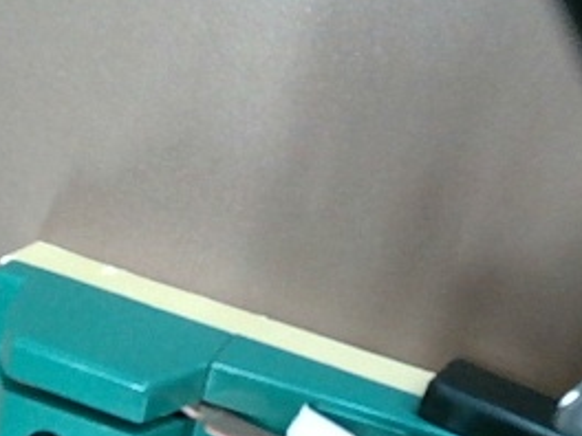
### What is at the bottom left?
A shiny teal-green object with angled edges

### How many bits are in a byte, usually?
Eight bits

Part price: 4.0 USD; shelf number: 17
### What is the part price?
The part price is 4.0 USD.

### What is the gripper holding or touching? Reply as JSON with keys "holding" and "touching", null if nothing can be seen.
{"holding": null, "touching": null}

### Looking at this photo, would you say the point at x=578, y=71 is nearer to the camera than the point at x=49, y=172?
Yep.

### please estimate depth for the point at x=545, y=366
181mm.

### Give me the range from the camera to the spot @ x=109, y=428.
152mm.

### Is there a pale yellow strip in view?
Yes, there is.

